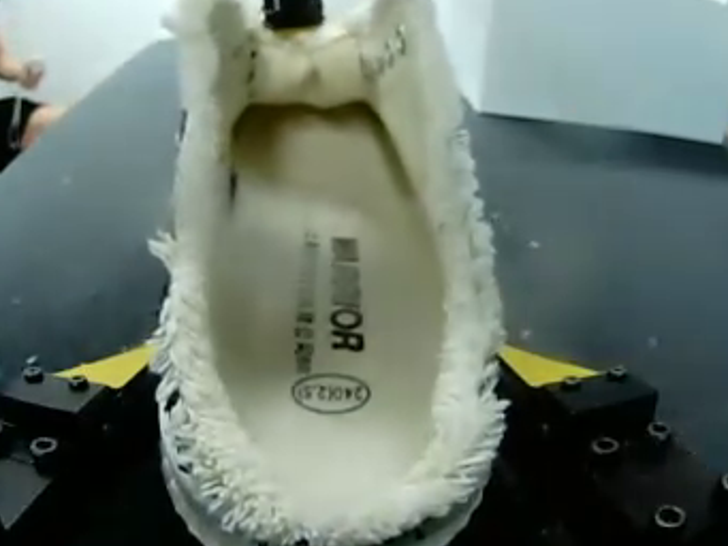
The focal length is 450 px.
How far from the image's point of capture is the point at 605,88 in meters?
0.325

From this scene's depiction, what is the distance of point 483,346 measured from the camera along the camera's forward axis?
0.288ft

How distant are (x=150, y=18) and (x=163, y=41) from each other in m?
0.944

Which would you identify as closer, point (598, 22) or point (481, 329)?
point (481, 329)

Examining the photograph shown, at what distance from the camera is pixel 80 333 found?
13.1cm

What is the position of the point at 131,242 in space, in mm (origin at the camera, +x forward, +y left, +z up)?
(174, 98, 10)

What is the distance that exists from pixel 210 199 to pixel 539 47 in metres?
0.312

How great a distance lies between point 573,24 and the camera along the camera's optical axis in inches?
11.47

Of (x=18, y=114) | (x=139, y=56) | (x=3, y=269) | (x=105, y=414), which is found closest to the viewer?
(x=105, y=414)

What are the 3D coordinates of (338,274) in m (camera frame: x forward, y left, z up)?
(0.135, 0.008, 0.000)

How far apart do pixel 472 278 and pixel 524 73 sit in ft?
0.967

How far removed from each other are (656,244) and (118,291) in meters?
0.248

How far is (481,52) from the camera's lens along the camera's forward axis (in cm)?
31.8

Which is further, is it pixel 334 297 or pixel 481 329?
pixel 334 297

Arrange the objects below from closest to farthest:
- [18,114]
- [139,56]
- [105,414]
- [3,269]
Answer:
[105,414] < [3,269] < [139,56] < [18,114]

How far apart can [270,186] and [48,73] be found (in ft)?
5.717

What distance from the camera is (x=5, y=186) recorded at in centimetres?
20.2

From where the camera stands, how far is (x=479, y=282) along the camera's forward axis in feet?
0.303

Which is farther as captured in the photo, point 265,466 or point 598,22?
point 598,22

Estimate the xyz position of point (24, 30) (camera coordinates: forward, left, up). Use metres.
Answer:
(1.147, 1.267, 0.847)

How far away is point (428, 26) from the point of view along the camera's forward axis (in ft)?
0.384

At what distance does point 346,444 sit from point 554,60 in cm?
33.7

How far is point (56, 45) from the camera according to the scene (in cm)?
121.7
